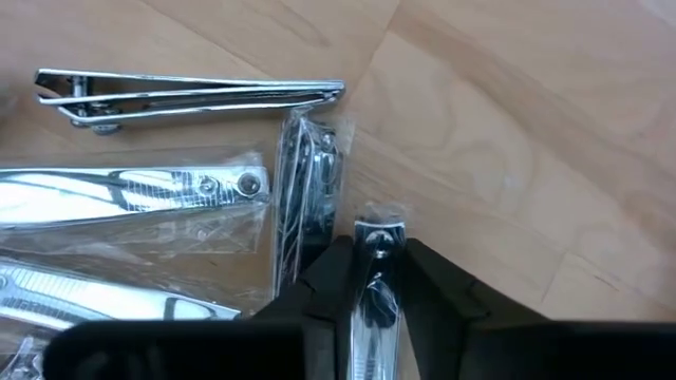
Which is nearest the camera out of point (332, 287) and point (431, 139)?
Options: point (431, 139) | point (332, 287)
point (332, 287)
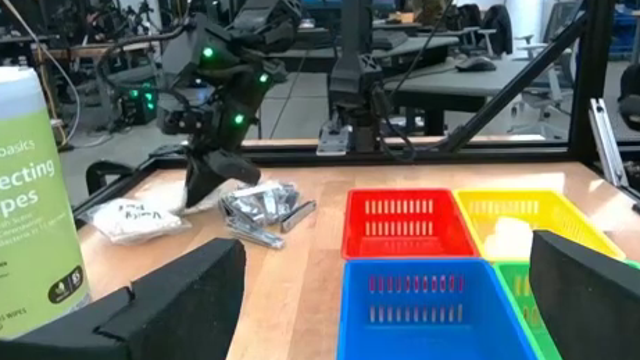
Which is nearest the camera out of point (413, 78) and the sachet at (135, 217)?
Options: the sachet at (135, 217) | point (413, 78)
the sachet at (135, 217)
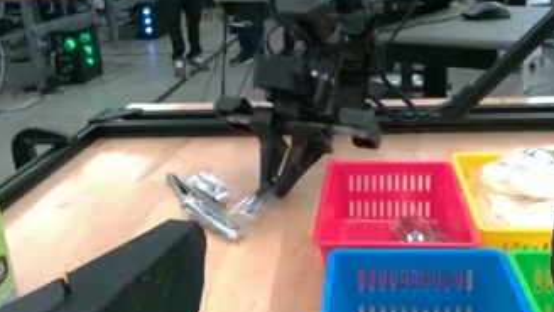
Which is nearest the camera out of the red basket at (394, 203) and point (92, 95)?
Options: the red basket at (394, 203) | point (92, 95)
the red basket at (394, 203)
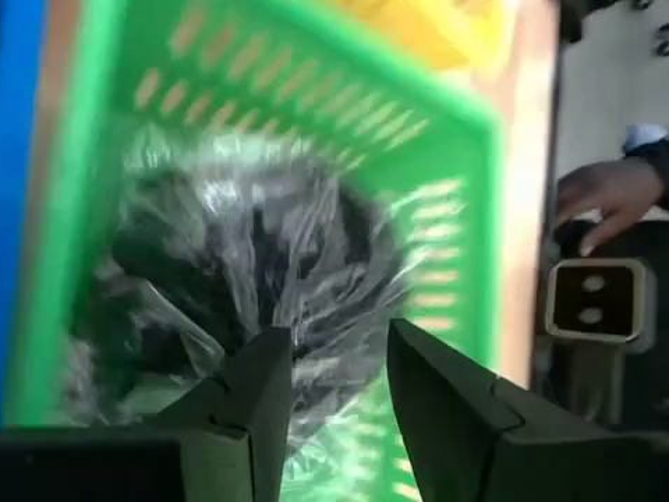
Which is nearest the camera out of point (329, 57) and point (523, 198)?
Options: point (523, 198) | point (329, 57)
point (329, 57)
